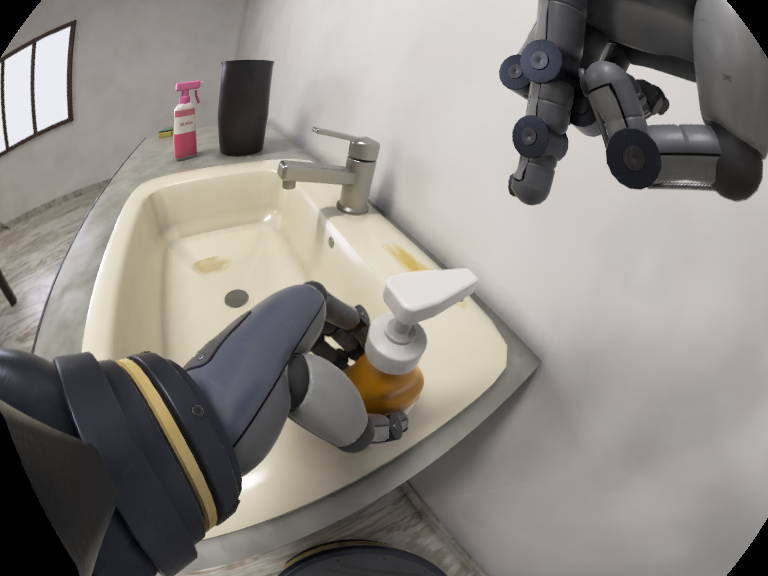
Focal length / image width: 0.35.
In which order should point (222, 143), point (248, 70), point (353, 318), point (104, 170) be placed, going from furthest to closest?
1. point (104, 170)
2. point (222, 143)
3. point (248, 70)
4. point (353, 318)

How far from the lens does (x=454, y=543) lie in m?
0.598

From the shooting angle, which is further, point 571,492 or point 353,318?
point 571,492

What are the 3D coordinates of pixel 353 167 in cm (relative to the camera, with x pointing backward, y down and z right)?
(-41.8, -20.1, -5.1)

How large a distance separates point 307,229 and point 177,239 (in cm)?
33.6

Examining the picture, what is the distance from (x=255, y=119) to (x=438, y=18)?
21.24 inches

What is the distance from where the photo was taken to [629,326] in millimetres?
210

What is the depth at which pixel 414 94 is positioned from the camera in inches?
14.80

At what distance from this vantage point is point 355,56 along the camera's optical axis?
46.1cm

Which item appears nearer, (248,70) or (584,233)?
(584,233)

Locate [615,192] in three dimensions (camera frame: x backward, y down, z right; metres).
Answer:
(-0.195, -0.100, 0.241)

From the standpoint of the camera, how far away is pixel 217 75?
1933 mm

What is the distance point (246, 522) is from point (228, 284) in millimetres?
427

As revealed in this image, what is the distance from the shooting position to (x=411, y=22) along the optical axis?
12.42 inches

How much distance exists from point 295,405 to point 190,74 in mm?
3555

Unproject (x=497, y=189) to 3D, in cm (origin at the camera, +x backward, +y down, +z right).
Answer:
(-31.8, -13.0, 15.0)

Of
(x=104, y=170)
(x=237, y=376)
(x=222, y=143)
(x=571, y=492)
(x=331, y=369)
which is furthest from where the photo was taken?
(x=104, y=170)

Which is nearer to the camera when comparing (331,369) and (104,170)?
(331,369)

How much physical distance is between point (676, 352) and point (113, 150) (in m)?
4.052

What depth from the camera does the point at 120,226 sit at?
0.305m

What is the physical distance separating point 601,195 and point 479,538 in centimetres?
86.9

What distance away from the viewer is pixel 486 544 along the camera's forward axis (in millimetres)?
480

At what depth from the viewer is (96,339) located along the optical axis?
0.559ft
